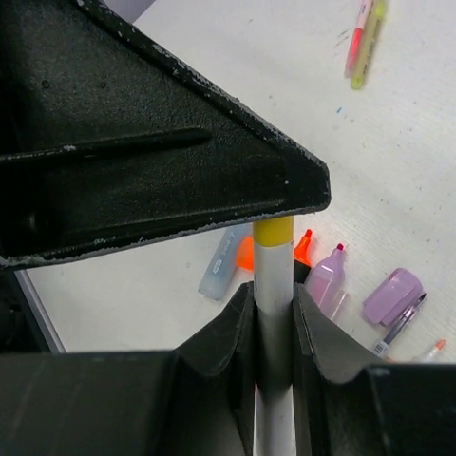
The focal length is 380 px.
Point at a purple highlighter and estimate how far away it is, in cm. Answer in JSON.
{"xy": [400, 290], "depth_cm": 25.9}
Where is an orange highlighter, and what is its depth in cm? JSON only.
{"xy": [244, 260], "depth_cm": 31.4}
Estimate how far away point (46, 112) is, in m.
0.084
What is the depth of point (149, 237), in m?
0.091
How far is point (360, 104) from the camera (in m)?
0.343
